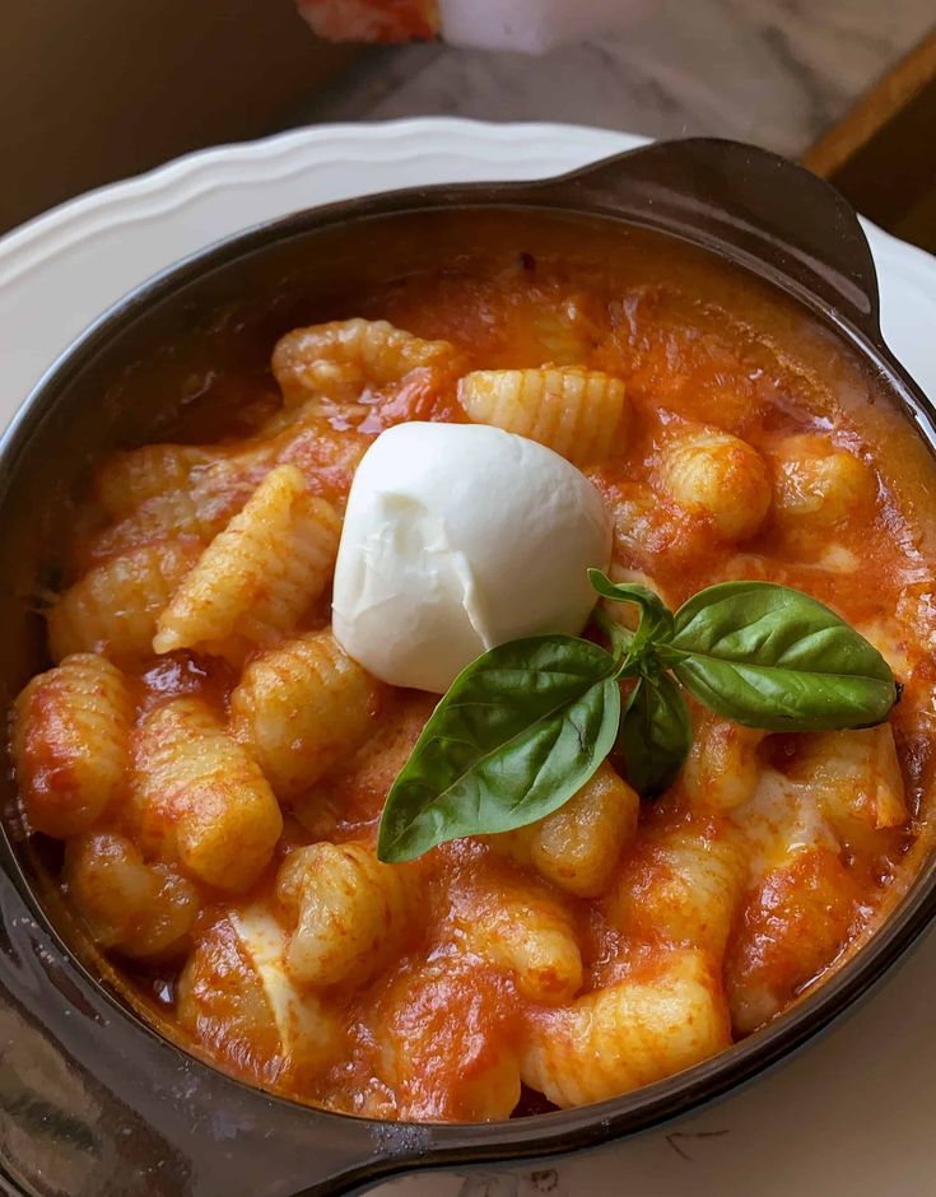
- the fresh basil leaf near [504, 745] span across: 2.3 cm
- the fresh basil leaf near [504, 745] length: 4.4 cm
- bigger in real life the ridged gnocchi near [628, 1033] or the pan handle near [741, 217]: the pan handle
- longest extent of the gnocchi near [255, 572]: 3.3 cm
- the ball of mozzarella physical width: 4.5 cm
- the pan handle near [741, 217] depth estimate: 32.8 cm
